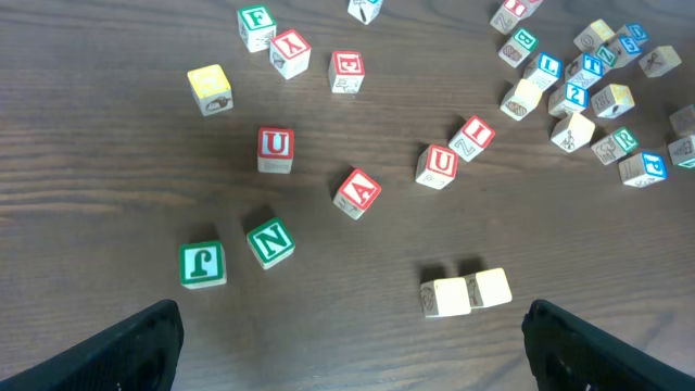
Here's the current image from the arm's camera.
The forward offset of the cube seen at (201, 256) from the gripper's fingertips along the gripper's pointing direction is 6 inches.
In the photo, the cube seen at (201, 256) is found to the left of the gripper.
The green block seen at (272, 242) sits 8 inches from the gripper's fingertips.
